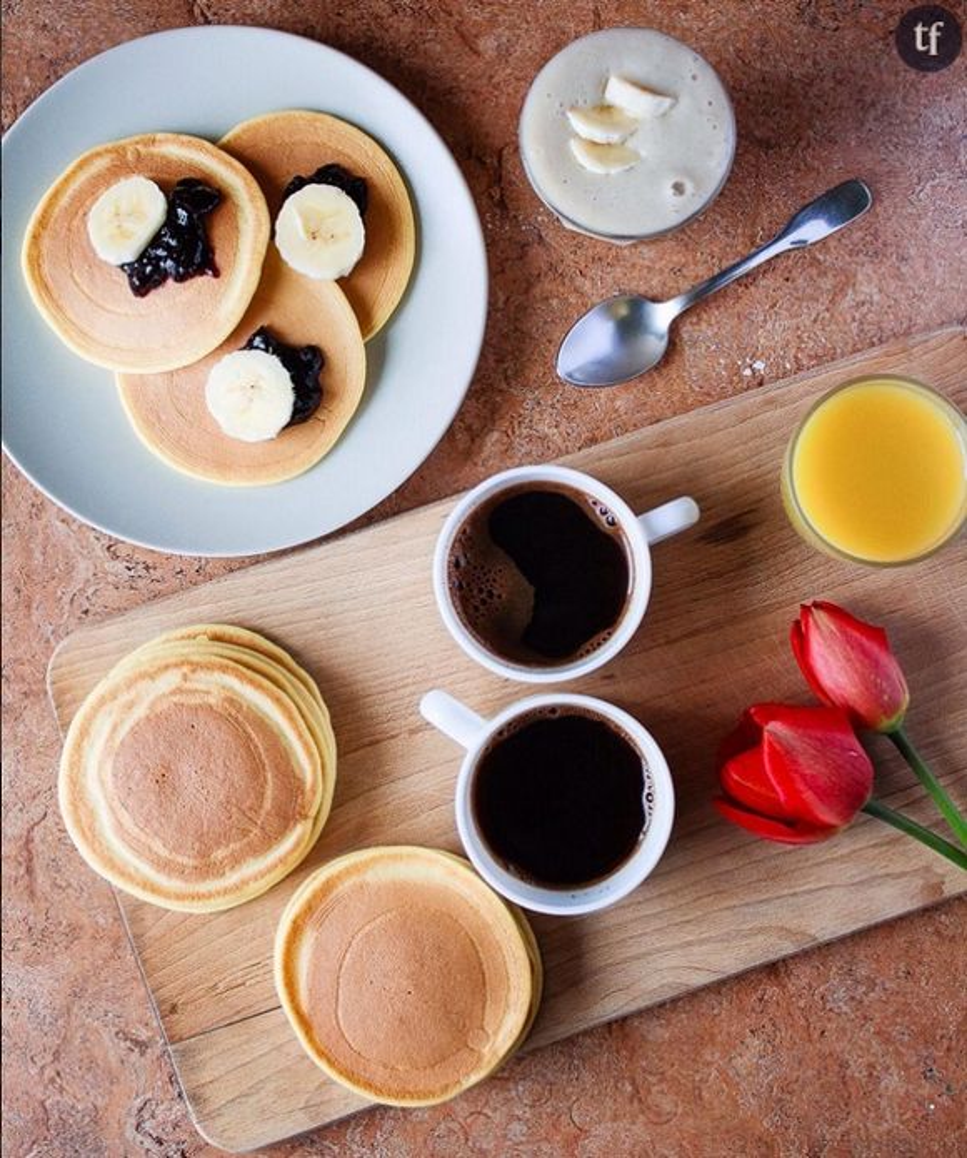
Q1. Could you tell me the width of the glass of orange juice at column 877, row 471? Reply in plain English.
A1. Approximately 2.9in.

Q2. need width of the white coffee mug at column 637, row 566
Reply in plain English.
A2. 3.1in, roughly.

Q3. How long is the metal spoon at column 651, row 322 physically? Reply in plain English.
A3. It measures roughly 5.7in.

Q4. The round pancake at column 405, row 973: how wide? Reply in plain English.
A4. About 4.1in.

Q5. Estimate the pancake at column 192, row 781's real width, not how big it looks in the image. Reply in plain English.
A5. About 4.1in.

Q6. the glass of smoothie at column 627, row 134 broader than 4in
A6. nope

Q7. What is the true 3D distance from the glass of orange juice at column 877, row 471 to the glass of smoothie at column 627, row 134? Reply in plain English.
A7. Looks like 6.4in.

